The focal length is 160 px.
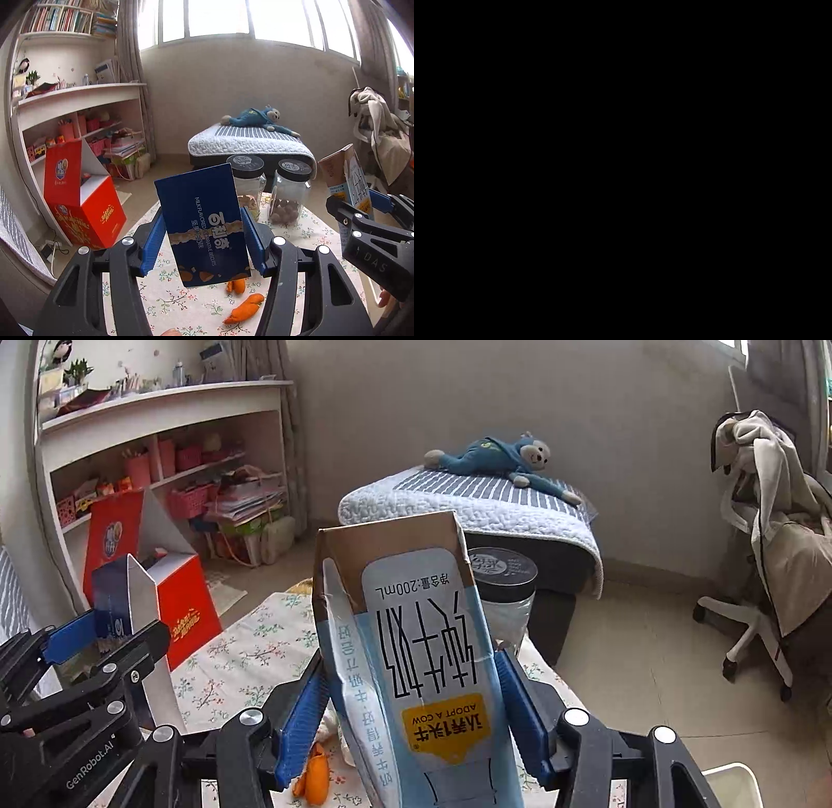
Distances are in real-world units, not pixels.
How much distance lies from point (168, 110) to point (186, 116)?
0.552ft

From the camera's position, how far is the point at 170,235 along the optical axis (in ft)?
0.339

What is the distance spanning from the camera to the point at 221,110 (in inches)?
45.41

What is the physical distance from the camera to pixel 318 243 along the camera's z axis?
0.986ft

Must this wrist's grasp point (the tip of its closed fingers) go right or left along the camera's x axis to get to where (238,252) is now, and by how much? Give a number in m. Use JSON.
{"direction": "right", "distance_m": 0.024}

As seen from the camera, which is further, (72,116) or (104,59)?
(104,59)

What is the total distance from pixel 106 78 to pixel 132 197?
1.015 m

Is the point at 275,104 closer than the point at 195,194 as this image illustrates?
No

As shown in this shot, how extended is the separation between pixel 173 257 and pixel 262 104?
113.3 cm

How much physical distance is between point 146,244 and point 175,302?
0.252 metres

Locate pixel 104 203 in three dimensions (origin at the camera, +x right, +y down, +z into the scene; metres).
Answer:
(-0.446, 0.146, 0.604)

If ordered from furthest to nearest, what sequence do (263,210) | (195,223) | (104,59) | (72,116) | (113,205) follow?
(104,59) > (72,116) > (113,205) > (263,210) > (195,223)

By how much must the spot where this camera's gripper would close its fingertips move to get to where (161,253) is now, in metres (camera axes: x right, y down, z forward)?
(-0.100, 0.158, 0.200)

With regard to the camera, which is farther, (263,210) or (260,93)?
(260,93)

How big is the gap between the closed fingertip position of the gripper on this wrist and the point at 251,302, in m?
0.221

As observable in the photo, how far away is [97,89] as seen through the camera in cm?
65.9

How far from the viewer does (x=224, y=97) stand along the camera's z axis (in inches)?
43.46

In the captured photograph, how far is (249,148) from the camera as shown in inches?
24.89

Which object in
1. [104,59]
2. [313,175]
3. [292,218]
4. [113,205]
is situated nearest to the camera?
[292,218]

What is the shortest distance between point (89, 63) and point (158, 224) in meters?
1.502

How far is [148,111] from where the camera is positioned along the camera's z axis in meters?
1.225

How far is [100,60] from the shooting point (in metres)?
0.935

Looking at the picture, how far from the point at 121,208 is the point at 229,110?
39.08 inches

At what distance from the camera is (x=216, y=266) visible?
9.9cm

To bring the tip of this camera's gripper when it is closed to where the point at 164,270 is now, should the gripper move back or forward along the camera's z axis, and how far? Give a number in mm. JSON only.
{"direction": "forward", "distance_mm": 156}

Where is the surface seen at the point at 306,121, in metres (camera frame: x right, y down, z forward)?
(0.798, -0.388, 1.022)

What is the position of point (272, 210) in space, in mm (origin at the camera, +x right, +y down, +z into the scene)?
(183, 104, 393)
